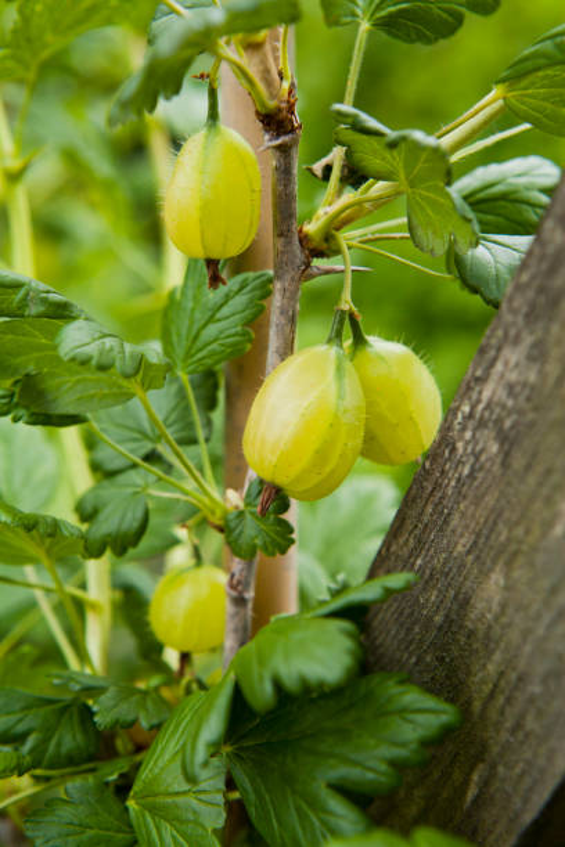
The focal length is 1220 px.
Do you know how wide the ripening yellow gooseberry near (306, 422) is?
About 16 mm
